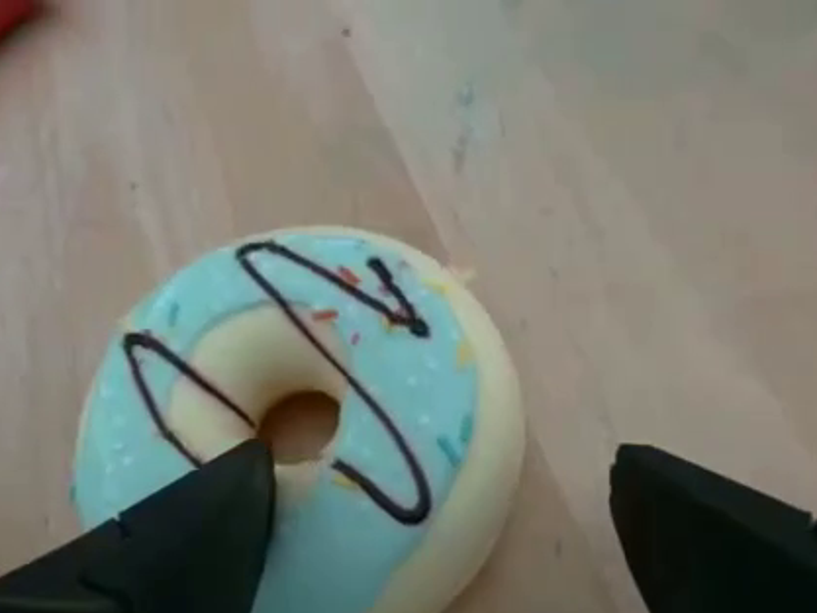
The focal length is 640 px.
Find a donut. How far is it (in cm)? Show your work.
Location: (316, 310)
Edges: (148, 296), (472, 575)
Apparent size = √((472 − 148)² + (575 − 296)²) = 428 px
Physical size ≈ 7.9 cm
Depth = focal length × physical size / apparent size = 640 × 7.9 / 428 = 11.8 cm
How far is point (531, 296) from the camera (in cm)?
14.2
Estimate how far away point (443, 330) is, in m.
0.109
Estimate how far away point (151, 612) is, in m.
0.063
